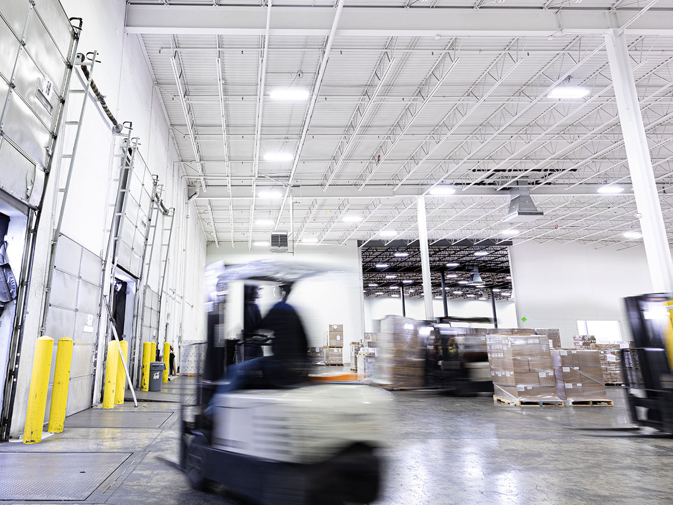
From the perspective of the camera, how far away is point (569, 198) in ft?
82.5

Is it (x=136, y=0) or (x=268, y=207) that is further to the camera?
(x=268, y=207)

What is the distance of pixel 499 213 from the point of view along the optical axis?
1080 inches

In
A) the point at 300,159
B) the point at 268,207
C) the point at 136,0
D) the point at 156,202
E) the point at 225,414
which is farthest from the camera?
the point at 268,207

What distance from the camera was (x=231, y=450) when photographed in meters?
3.70

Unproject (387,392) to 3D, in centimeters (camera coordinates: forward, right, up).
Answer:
(425, 40, -117)

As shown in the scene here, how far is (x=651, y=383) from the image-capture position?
8801mm

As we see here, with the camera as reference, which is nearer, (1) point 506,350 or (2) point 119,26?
(2) point 119,26

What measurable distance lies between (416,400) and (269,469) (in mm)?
9851

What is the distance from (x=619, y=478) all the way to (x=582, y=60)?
11.5 m

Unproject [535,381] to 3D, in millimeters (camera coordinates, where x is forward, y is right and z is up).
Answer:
(12021, 4397, -2892)

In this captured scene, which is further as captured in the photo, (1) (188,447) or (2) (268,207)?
(2) (268,207)

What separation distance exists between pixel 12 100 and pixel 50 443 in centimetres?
437

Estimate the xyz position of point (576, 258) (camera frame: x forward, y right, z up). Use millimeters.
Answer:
(33136, 14673, -269)

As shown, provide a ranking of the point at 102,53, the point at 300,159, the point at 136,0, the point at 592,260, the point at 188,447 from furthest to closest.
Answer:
the point at 592,260 → the point at 300,159 → the point at 136,0 → the point at 102,53 → the point at 188,447

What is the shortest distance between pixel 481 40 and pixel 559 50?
2.30m

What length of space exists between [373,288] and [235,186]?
2710 cm

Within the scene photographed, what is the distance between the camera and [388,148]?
1868 centimetres

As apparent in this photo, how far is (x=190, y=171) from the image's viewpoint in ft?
66.8

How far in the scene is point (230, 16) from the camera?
10975 millimetres

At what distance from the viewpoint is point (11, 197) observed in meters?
5.54

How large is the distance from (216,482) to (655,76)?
16.7 meters

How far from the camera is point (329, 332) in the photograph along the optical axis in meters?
28.6
